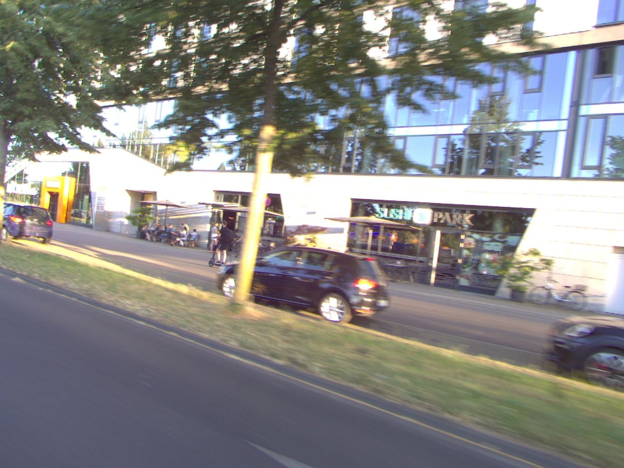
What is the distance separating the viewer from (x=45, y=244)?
16.5 metres

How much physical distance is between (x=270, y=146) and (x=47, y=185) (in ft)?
122

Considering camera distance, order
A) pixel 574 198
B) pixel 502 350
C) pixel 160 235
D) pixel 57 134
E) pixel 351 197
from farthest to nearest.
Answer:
pixel 160 235
pixel 351 197
pixel 574 198
pixel 57 134
pixel 502 350

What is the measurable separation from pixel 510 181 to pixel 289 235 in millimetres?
10158

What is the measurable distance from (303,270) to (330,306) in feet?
3.02

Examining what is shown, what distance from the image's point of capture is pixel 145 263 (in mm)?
14636

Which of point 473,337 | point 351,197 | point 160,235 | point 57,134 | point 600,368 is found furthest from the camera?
point 160,235

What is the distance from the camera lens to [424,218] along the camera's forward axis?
719 inches

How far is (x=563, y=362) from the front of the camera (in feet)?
19.1

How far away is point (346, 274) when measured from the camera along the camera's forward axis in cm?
774

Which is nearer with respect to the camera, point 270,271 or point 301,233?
point 270,271

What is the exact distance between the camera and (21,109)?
10.4 meters

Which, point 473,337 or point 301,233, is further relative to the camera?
point 301,233

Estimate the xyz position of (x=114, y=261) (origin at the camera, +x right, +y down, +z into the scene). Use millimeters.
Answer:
(-7482, 980, 14271)

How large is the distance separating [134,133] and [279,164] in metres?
25.0

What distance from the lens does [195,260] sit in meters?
17.7

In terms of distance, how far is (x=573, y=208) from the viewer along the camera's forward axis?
15.5 m

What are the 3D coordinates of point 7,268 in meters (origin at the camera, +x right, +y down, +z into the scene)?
(-6.93, 0.75, 8.47)

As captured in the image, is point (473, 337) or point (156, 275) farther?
point (156, 275)

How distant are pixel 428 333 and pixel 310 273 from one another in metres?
2.76

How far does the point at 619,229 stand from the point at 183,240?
70.6ft

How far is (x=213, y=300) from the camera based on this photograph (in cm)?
822

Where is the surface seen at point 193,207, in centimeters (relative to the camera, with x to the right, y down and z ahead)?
(-809, -175, 2587)
